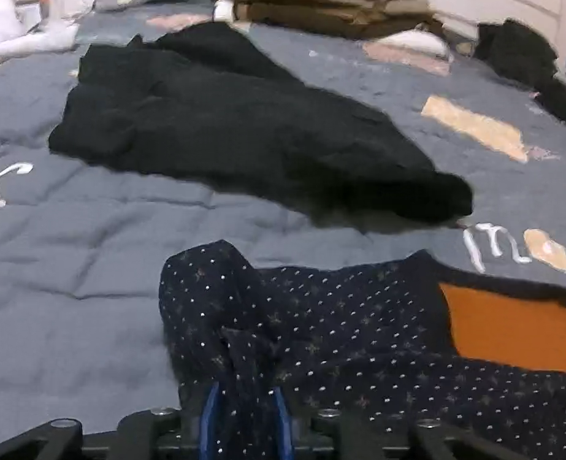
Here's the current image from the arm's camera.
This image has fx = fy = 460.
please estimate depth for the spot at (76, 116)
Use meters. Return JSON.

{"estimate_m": 0.389}

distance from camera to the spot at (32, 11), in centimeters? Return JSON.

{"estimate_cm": 130.8}

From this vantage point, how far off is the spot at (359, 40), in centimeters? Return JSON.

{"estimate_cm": 118.2}

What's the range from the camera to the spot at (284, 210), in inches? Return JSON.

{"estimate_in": 13.4}

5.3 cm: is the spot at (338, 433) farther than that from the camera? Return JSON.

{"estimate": true}

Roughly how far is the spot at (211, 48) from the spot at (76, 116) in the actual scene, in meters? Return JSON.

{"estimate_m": 0.293}

